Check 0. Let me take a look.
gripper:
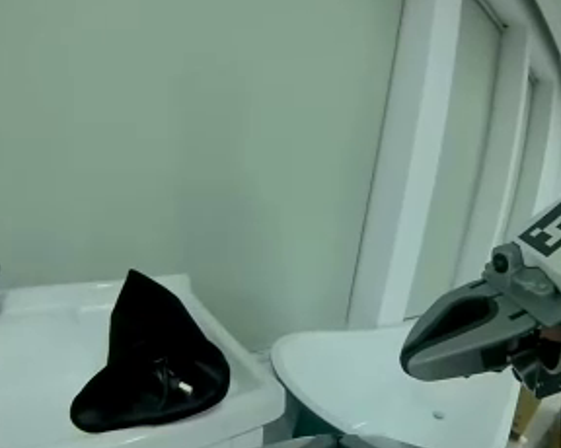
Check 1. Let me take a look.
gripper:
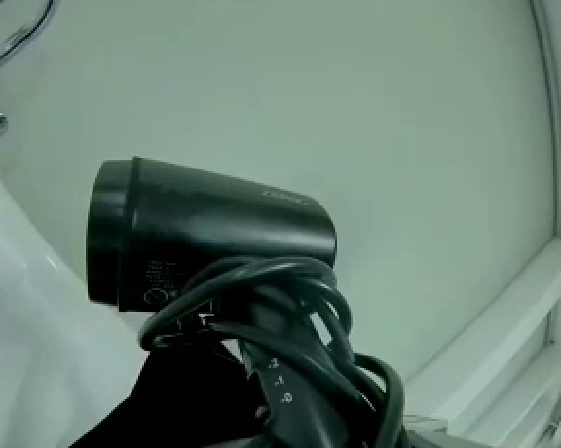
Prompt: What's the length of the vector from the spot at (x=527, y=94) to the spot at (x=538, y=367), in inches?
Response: 73.1 inches.

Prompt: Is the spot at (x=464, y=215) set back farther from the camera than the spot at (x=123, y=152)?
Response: Yes.

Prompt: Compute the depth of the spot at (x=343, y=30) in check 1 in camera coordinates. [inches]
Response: 25.0 inches.

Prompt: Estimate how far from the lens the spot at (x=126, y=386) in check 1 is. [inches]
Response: 16.7 inches.

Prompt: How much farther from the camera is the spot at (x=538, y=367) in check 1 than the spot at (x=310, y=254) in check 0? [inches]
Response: 12.1 inches.

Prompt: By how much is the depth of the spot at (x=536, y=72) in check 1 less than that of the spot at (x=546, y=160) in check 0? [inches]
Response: 42.0 inches.

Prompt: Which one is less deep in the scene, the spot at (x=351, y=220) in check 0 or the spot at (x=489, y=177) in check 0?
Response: The spot at (x=351, y=220) in check 0.

